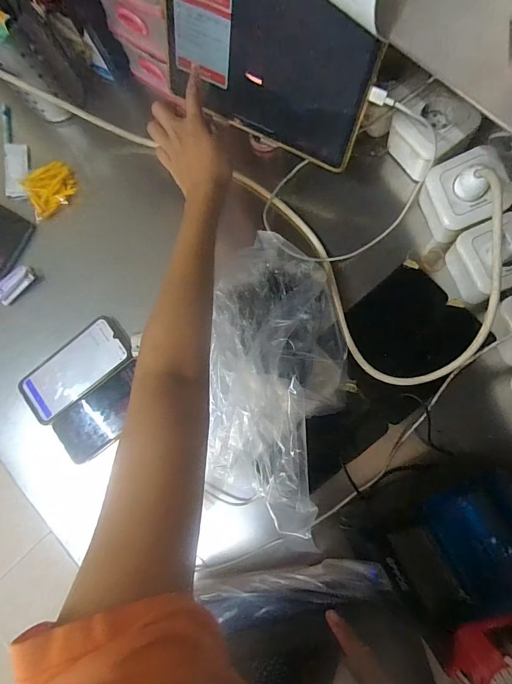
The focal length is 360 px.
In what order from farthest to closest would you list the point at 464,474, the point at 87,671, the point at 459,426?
the point at 459,426
the point at 464,474
the point at 87,671

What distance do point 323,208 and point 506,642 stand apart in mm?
580

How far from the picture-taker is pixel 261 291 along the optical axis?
446mm

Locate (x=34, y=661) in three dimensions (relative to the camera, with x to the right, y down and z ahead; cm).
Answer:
(-9.5, 13.8, 14.1)

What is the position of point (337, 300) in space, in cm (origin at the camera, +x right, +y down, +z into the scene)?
(10.6, -5.0, 46.2)

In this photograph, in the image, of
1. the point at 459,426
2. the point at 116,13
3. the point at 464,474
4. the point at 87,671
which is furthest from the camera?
the point at 116,13

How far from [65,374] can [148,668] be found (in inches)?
17.80

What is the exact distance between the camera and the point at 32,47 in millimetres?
537

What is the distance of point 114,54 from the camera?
1.910ft

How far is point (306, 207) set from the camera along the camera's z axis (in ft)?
1.857

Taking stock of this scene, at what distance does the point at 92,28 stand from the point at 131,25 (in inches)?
3.13

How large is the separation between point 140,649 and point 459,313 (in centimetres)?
47.0

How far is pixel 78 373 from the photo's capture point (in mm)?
518

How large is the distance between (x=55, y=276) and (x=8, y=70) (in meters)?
0.277

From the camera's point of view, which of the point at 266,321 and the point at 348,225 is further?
the point at 348,225

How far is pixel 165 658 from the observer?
0.501 ft

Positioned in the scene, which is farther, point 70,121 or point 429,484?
point 70,121

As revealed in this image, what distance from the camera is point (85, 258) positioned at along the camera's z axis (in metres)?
0.600

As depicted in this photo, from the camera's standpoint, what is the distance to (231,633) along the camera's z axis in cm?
36.1

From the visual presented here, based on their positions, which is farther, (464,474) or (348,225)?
(348,225)

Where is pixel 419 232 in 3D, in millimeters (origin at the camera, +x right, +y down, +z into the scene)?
(234, -151, 519)

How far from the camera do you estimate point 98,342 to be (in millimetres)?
519

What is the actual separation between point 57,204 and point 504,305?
637mm
